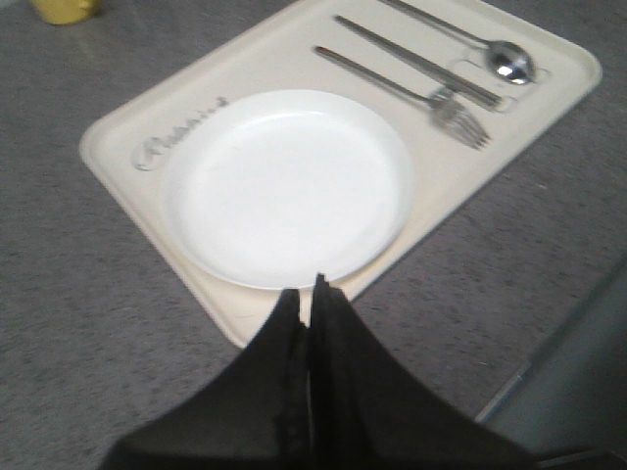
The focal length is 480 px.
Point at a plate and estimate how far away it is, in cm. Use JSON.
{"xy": [290, 188], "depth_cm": 36.7}
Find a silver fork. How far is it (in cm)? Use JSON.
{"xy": [452, 117], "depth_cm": 37.7}
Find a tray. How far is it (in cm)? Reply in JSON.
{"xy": [127, 146], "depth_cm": 41.2}
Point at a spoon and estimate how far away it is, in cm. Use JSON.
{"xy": [507, 61], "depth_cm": 41.7}
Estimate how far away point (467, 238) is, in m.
0.332
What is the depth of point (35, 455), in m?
0.279
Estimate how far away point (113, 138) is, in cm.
41.8
